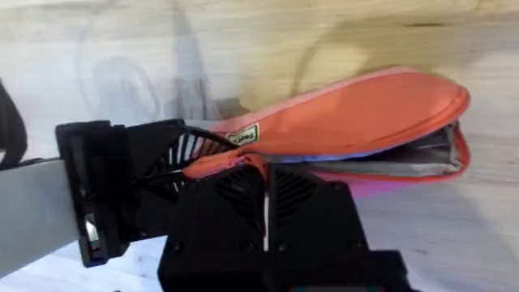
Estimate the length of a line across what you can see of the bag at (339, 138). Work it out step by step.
Actual size ~ 19.9 cm
Endpoints: (186, 167), (459, 116)
Size in pixels = sqrt((459 - 186)**2 + (167 - 116)**2) = 278 px
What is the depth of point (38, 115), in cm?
41.1
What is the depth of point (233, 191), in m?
0.152
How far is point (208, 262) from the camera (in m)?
0.101
